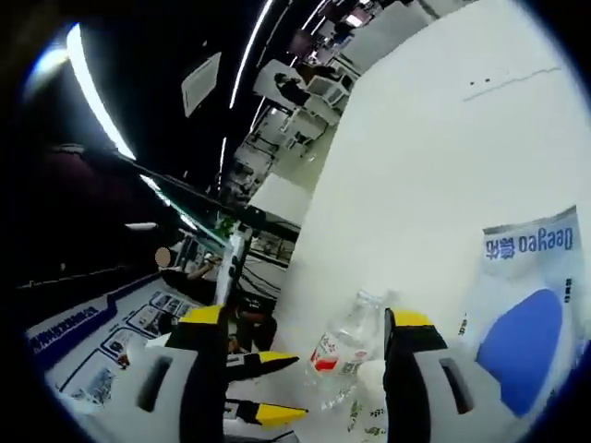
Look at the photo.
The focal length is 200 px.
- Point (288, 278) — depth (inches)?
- About 18.4 inches.
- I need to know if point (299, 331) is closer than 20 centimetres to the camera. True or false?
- false
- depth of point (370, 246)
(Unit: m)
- I'd say 0.261 metres.
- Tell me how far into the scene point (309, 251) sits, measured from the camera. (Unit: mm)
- Maybe 427 millimetres.
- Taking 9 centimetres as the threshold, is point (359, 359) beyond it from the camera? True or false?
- true
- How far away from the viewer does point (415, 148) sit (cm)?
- Close to 24.9 centimetres.
